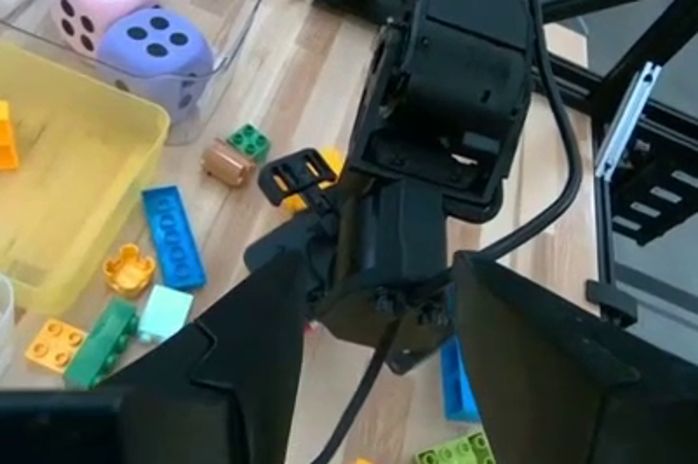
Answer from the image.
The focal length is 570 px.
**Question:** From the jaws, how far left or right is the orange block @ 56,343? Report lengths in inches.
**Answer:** 8.2 inches left.

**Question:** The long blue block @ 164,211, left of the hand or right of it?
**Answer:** Left.

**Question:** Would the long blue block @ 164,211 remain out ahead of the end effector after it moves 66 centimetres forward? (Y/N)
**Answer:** N.

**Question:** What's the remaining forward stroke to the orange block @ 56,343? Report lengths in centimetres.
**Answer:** Around 23.8 centimetres.

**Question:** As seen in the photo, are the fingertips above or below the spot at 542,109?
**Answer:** Below.

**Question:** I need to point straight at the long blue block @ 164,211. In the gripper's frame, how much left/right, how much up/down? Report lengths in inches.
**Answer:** 6.2 inches left and 5.4 inches down.

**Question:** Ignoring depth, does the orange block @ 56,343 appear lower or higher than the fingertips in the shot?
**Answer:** Lower.

